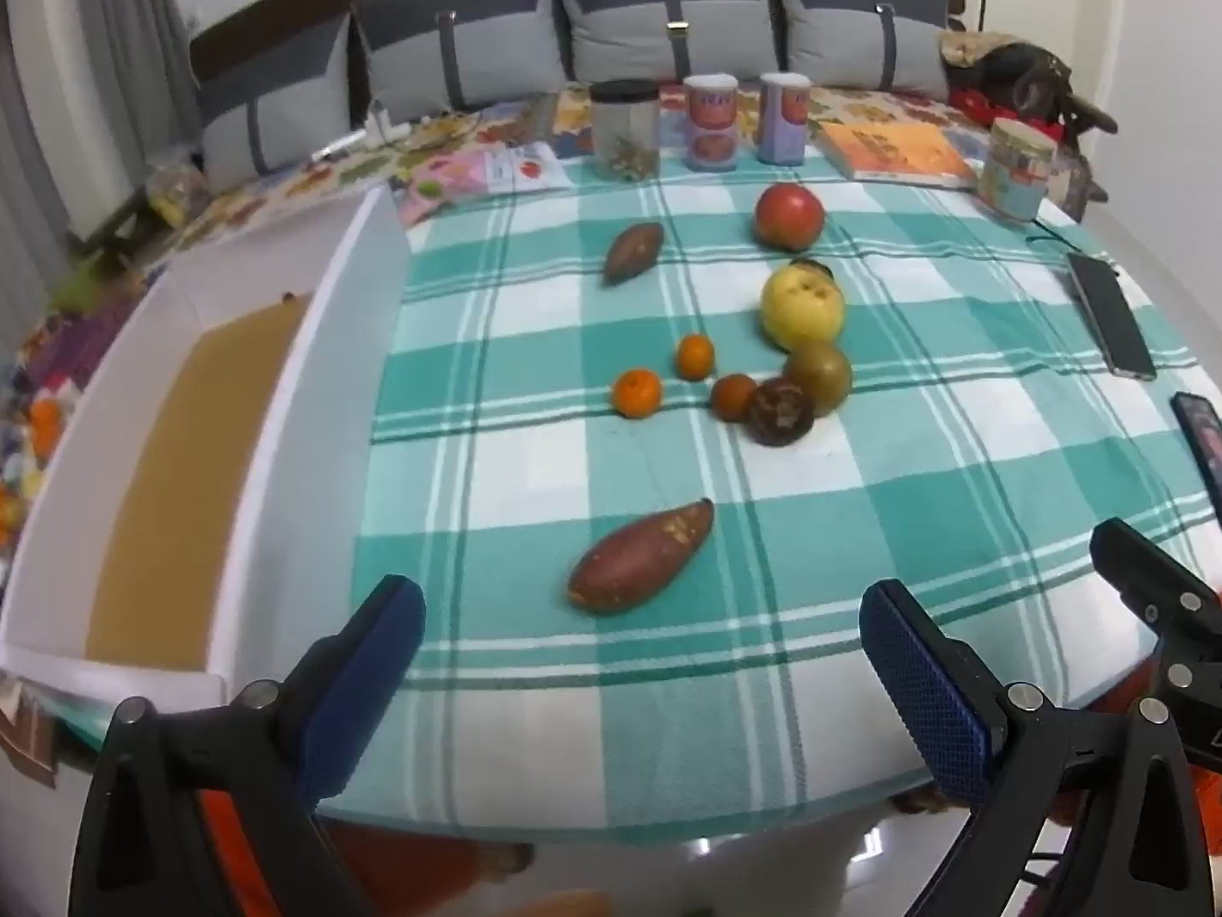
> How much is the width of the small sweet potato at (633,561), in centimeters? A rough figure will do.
4 centimeters
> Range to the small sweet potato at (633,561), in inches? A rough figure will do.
10 inches
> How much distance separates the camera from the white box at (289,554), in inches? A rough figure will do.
9 inches
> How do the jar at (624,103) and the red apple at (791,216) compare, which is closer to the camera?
The red apple
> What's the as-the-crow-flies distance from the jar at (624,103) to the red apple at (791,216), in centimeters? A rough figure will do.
25 centimeters
